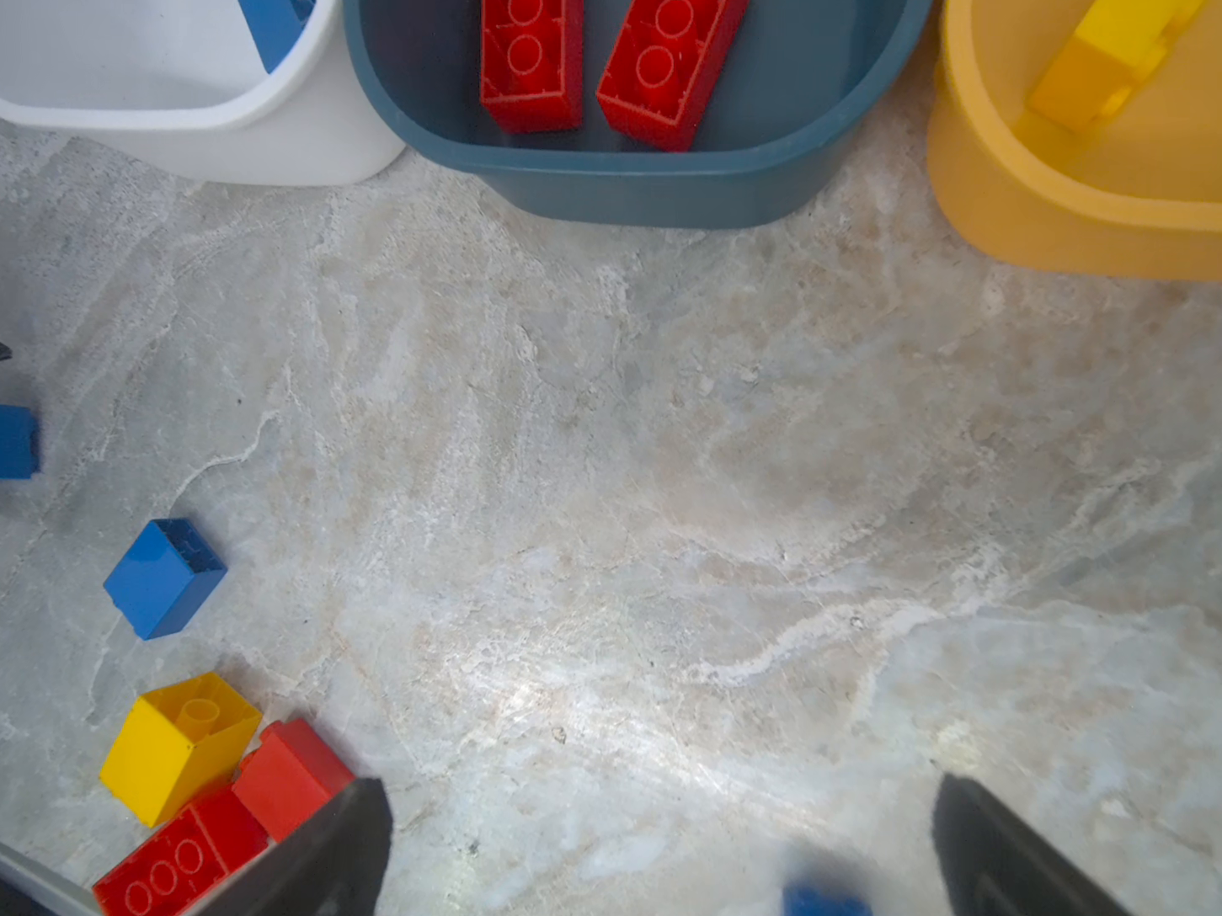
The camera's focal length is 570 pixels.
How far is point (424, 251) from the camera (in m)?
0.234
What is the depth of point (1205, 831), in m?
0.183
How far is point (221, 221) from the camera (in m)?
0.253
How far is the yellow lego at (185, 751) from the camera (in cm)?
21.8
